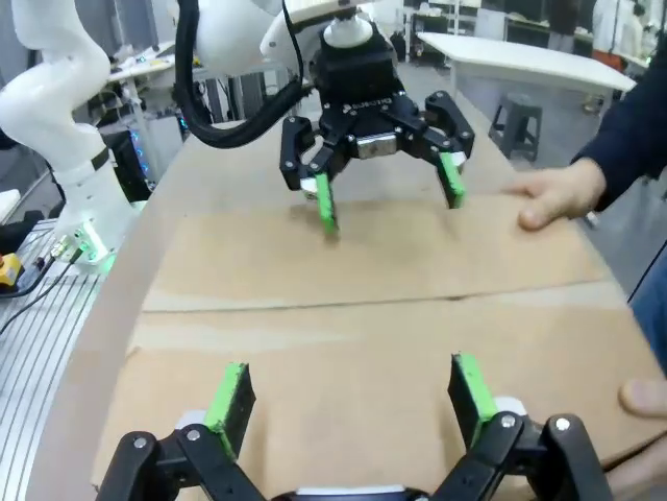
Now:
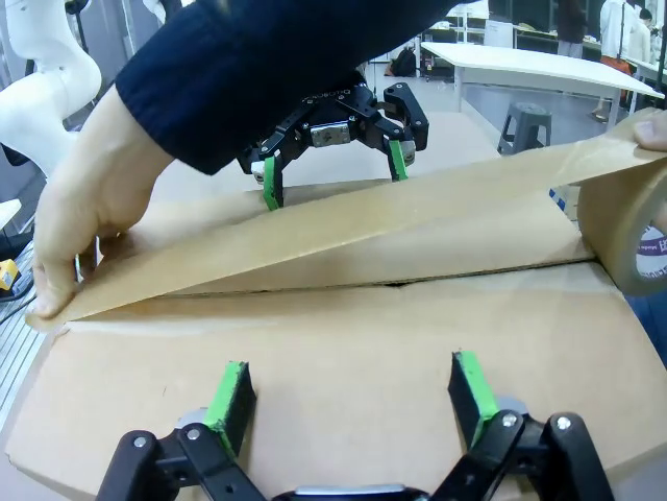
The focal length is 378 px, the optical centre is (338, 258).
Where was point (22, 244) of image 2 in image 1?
[18, 235]
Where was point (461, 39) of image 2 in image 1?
[452, 26]
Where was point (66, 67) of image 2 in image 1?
[74, 56]
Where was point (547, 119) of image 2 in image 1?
[538, 111]
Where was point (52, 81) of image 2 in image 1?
[61, 72]
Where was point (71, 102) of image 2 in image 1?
[80, 93]
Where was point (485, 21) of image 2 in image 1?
[477, 9]
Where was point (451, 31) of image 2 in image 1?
[443, 18]
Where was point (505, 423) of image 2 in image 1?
on the gripper
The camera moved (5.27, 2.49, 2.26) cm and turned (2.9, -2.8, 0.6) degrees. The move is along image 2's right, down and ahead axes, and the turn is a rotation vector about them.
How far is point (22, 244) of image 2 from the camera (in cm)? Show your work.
In image 1: (18, 235)
Lens distortion: too large to triangulate
Estimated depth ≈ 79.8 cm
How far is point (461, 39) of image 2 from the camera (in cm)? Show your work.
In image 1: (452, 26)
Lens distortion: too large to triangulate
Estimated depth ≈ 373.6 cm
